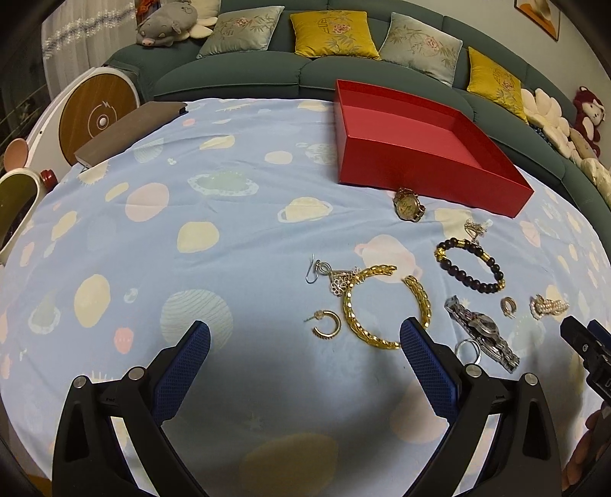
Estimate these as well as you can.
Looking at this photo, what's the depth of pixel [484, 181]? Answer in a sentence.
The depth of pixel [484, 181] is 0.181 meters.
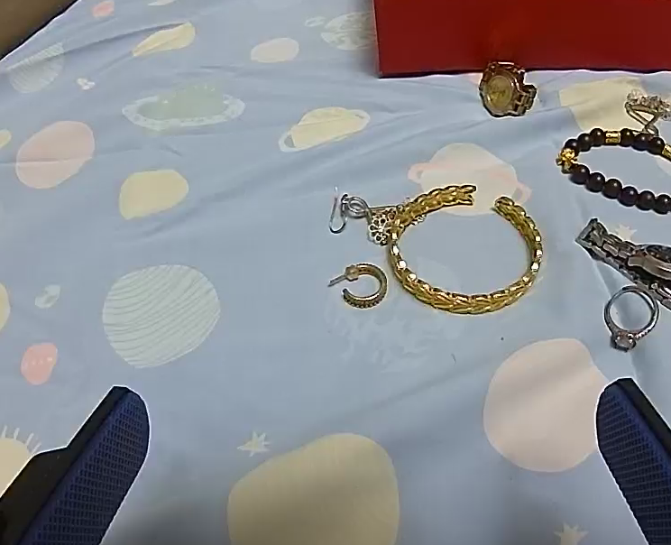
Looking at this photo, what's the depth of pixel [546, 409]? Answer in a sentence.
The depth of pixel [546, 409] is 0.170 meters.
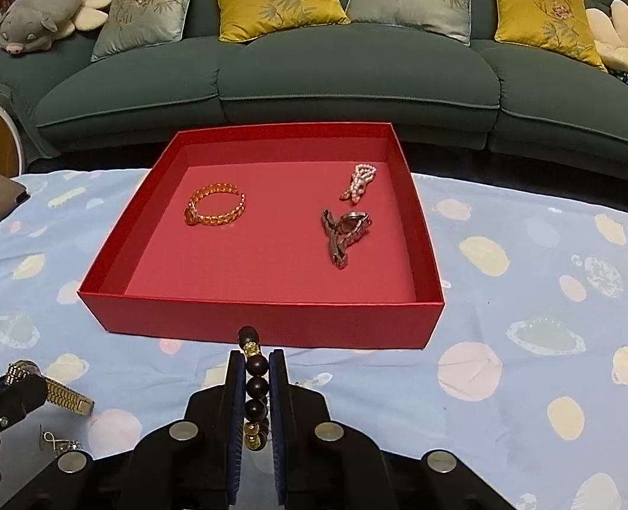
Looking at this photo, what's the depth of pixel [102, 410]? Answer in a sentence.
The depth of pixel [102, 410] is 0.200 meters.
